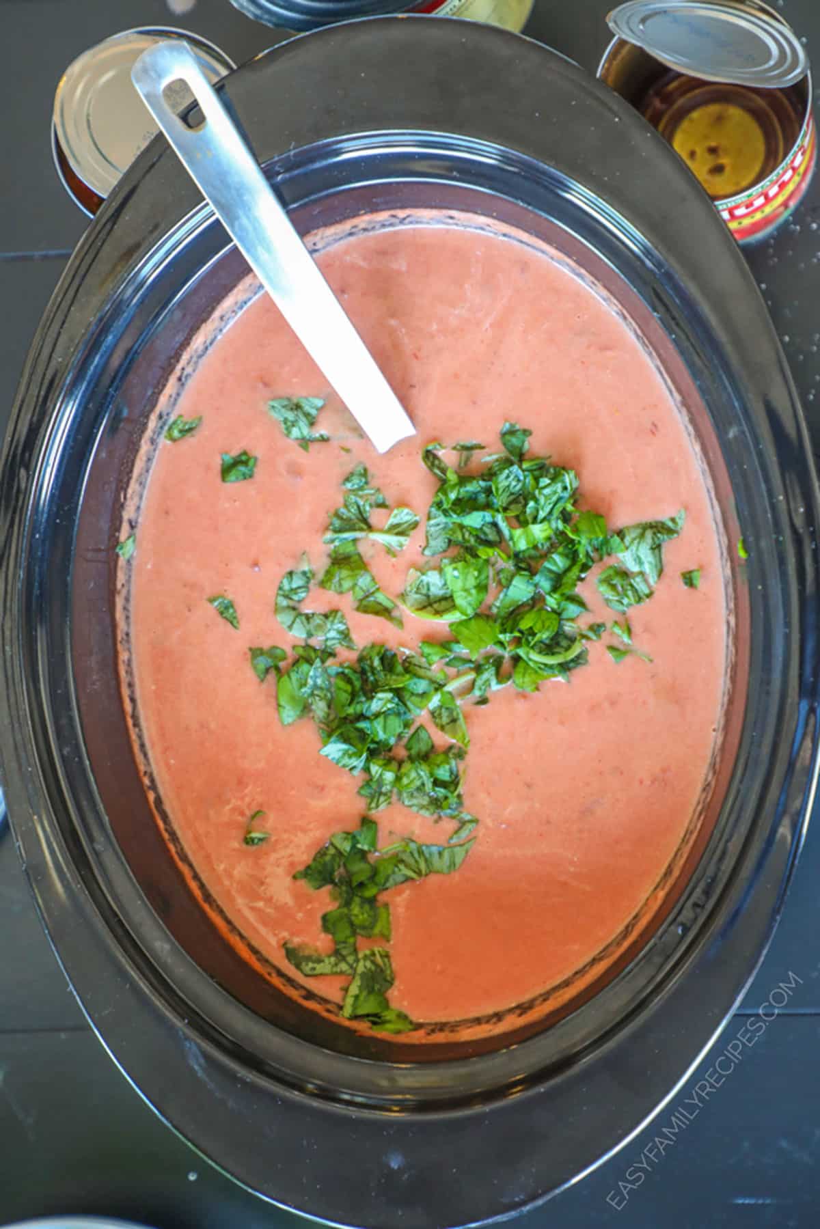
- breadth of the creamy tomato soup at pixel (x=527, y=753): 8.3 in.
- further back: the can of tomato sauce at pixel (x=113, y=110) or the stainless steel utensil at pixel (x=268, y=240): The can of tomato sauce.
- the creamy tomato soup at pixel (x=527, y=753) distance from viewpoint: 20.2 in.
